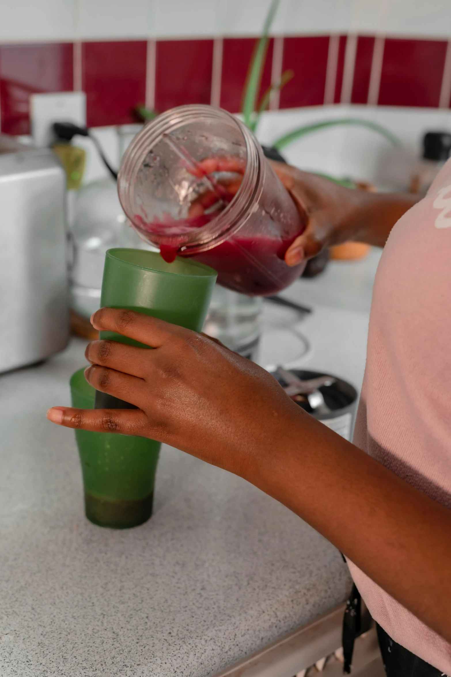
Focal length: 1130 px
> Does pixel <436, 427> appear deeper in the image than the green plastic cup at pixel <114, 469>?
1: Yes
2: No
2
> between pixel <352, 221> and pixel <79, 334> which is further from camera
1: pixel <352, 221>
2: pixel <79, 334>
2
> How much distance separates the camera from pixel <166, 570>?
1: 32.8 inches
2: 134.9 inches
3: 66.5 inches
1
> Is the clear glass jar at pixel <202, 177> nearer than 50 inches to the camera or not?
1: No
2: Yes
2
